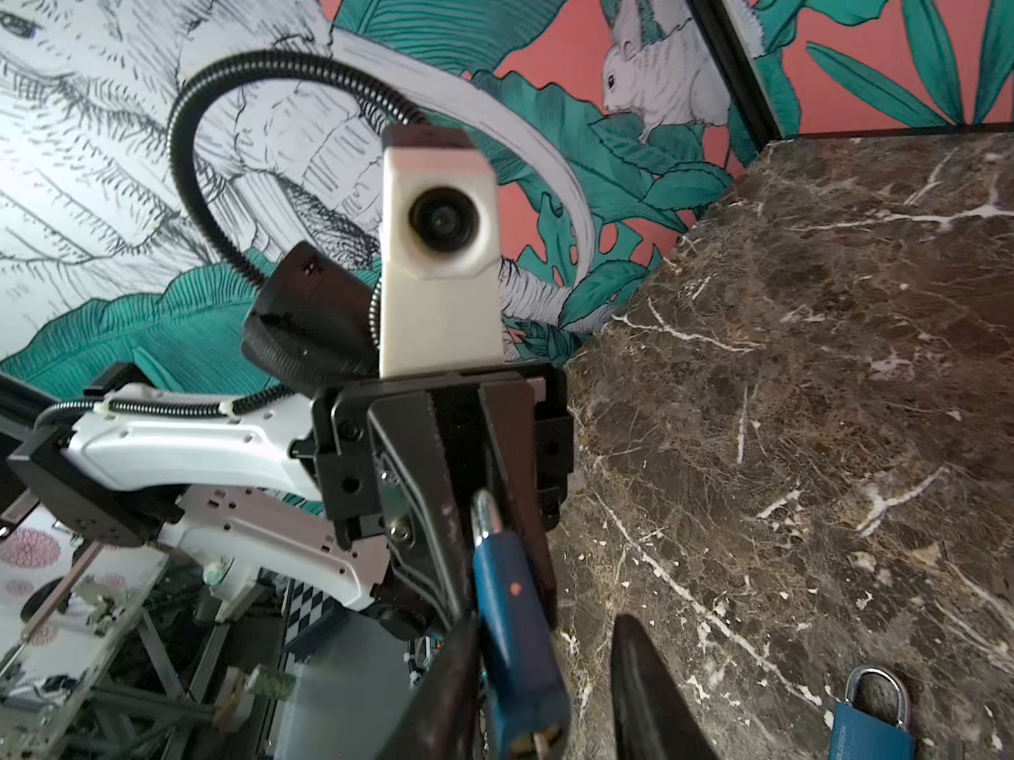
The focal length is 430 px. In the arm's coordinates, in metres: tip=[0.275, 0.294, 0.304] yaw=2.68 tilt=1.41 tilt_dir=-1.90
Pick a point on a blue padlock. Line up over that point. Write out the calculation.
Blue padlock: pixel (873, 734)
Going straight down, the gripper lands at: (537, 637)
Offset right in the picture ≈ 0.024 m
Offset up in the picture ≈ 0.032 m (as if seen from straight overhead; perspective puts the point's pixel below the landing spot)
Picture right, in the arm's axes = (cos(yaw), sin(yaw)) = (cos(2.68), sin(2.68)) = (-0.895, 0.445)
Picture up, in the arm's axes = (-sin(yaw), cos(yaw)) = (-0.445, -0.895)
Move = offset right · picture right + offset up · picture up = 0.024 · (-0.895, 0.445) + 0.032 · (-0.445, -0.895) = (-0.036, -0.018) m
Goal = tip + move = (0.275, 0.294) + (-0.036, -0.018) = (0.239, 0.276) m
Length of the move = √((-0.036)² + (-0.018)²) = 0.040 m
Lined up to begin with (within 0.02 m)? 0.040 ≥ 0.02, so no
